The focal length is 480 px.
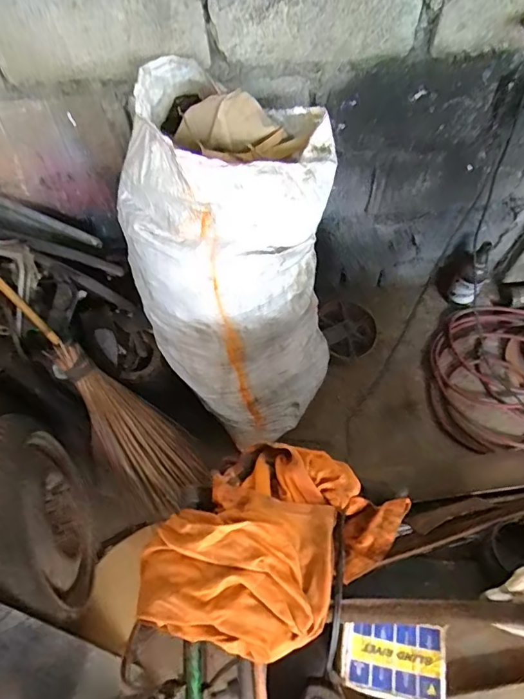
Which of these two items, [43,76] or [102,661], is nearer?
[43,76]

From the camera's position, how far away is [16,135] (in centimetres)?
109.4

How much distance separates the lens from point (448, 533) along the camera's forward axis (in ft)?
1.970

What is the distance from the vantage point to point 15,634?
80.5 centimetres

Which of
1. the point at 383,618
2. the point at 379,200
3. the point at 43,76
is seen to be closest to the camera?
the point at 383,618

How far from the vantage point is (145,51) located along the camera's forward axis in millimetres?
932

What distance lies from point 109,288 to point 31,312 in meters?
0.207

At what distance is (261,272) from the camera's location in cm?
88.5

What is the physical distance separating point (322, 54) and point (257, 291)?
1.631ft

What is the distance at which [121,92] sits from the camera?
1.003 m

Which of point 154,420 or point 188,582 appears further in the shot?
point 154,420

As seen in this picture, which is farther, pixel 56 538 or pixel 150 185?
pixel 56 538

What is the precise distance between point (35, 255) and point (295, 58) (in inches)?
29.10

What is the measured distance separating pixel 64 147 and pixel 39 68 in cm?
18.5

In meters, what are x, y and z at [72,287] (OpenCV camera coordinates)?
(-0.484, -0.158, 1.222)

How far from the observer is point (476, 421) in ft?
4.794

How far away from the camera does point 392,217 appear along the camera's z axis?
1.429m

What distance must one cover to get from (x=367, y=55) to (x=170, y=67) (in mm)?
400

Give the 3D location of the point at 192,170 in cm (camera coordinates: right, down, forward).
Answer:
(-10.1, -25.8, 69.2)

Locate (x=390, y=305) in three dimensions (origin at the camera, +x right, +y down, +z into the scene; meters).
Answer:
(0.469, -0.161, 1.750)

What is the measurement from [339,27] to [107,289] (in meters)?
0.779

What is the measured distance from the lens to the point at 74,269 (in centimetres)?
120.4

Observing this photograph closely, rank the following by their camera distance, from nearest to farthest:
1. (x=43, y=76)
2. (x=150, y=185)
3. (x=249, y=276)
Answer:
(x=150, y=185)
(x=249, y=276)
(x=43, y=76)
